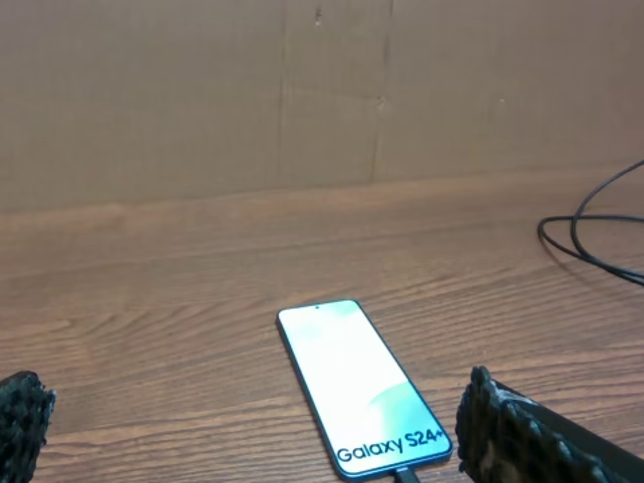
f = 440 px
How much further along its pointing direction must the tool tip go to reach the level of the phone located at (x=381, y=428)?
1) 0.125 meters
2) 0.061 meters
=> 1)
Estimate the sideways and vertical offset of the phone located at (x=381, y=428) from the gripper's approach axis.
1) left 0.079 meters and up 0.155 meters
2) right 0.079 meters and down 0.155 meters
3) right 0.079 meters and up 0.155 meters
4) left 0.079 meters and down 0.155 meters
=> 2)
